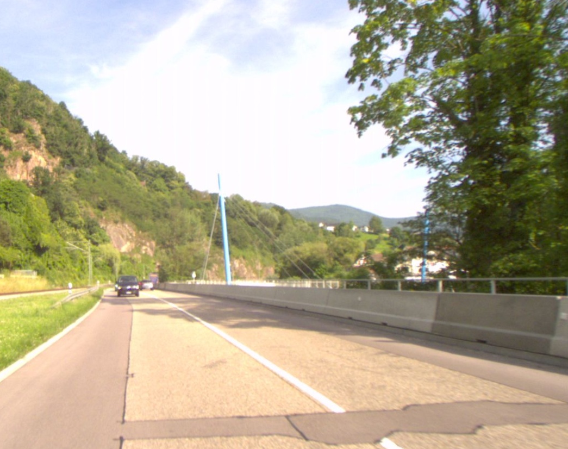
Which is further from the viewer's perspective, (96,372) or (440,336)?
(440,336)

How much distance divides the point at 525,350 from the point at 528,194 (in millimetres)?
8703

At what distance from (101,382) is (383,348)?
6.28m

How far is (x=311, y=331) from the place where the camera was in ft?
46.4

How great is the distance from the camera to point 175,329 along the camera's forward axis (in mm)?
15193

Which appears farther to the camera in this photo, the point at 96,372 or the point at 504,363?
the point at 504,363

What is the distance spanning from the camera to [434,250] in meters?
29.1

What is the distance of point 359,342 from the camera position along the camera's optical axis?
11935 millimetres

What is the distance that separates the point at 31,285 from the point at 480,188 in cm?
5399

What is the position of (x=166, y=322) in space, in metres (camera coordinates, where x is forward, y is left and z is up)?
(17.41, 4.35, -3.54)

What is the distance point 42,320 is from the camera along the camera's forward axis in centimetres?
1530

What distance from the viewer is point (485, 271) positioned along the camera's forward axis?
19.8 m

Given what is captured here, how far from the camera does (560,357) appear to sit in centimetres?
854

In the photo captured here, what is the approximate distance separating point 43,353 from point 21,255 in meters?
64.8

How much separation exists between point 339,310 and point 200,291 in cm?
2813

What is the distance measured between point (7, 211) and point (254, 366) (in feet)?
247

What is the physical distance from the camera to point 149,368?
853cm

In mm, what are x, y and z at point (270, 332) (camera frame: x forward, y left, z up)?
(13955, 503, -3023)

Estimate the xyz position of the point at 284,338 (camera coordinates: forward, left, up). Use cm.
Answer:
(1282, 12, -291)

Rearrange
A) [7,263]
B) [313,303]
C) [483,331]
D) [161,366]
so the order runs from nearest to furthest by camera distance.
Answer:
[161,366] → [483,331] → [313,303] → [7,263]

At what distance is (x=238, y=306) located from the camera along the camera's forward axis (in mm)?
25328

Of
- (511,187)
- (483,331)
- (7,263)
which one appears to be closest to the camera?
(483,331)

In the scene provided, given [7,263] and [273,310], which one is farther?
[7,263]
